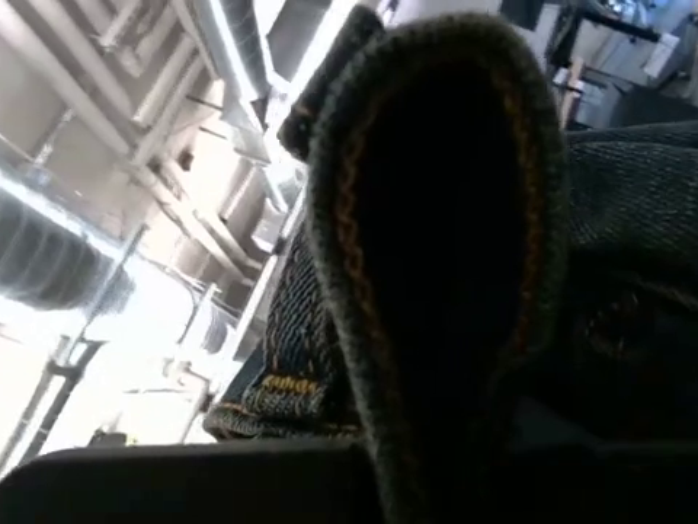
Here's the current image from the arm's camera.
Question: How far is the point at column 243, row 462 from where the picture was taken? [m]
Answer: 0.035 meters.

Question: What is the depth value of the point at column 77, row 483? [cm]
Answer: 3.6 centimeters.

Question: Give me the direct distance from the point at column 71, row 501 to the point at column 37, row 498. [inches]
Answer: 0.1 inches.

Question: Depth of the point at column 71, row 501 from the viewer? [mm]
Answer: 37 millimeters.

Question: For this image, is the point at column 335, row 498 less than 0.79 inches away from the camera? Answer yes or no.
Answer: No.

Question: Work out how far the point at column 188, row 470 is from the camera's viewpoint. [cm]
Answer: 3.5 centimeters.

